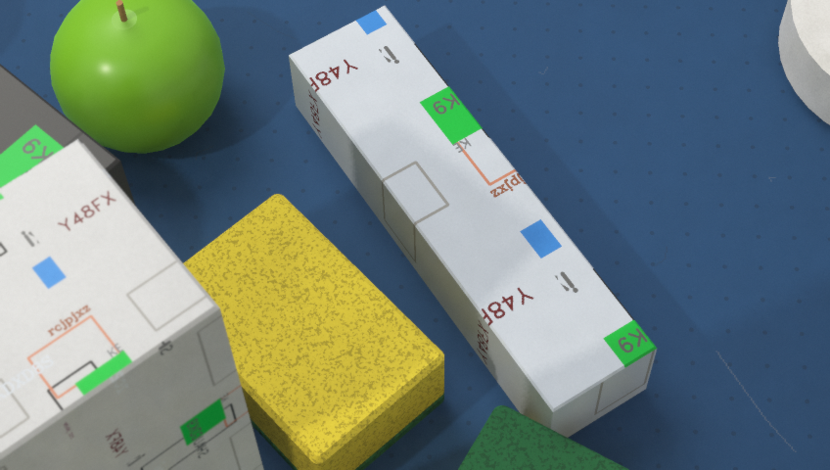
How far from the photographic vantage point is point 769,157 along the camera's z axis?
0.635 m

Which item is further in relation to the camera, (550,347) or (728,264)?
(728,264)

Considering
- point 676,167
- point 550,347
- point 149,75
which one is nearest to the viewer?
point 550,347

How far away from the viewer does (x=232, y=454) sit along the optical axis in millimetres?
361

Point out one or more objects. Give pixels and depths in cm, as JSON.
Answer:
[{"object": "sponge", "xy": [316, 343], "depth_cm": 55.5}]

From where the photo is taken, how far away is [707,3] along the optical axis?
2.208 feet

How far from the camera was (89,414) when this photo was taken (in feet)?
0.987

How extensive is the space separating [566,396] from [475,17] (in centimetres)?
19.6

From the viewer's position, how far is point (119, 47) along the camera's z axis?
59.1cm

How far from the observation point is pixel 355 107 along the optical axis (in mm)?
606

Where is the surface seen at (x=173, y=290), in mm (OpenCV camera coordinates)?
(-47, 11, 306)

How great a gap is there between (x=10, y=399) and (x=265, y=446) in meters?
0.286

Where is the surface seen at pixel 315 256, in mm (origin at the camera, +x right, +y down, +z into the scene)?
(-36, 8, 572)

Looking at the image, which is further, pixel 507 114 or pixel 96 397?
pixel 507 114

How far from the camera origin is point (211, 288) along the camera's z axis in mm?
566

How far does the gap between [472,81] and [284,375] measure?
169mm

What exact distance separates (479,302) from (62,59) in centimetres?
18.4

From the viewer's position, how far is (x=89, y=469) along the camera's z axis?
318 mm
